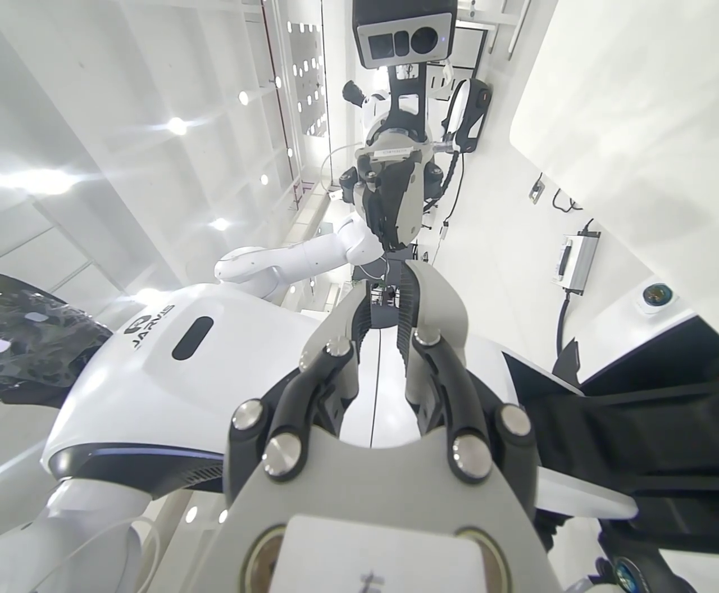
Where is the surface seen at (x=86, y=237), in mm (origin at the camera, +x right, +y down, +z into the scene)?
(-4326, -583, 3678)

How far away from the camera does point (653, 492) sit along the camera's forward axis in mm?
446

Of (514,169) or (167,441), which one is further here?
(514,169)

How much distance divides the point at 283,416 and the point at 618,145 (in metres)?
0.435

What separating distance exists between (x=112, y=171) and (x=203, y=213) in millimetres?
1389

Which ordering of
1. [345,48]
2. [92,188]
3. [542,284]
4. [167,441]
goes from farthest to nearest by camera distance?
[345,48]
[92,188]
[542,284]
[167,441]

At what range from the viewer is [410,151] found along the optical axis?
0.221 m

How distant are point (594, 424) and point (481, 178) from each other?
8.174ft

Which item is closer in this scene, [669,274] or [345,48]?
[669,274]

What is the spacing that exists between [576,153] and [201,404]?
0.615m

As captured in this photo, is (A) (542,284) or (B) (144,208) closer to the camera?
(A) (542,284)

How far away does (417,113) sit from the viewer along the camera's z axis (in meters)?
0.253

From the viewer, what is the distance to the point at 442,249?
3840 mm

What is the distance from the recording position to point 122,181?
3737 mm

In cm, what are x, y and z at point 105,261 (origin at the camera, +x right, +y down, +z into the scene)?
(-431.7, -25.2, 393.0)

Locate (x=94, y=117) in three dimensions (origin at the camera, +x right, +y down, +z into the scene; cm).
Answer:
(-386.1, -216.3, 335.7)

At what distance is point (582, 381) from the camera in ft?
2.185

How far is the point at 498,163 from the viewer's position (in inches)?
86.69

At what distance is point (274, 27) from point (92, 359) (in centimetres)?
815.9

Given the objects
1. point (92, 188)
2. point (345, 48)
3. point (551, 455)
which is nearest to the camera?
point (551, 455)

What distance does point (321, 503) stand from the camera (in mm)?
52

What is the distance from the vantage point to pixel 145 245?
4.228 metres

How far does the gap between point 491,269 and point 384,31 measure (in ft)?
7.130
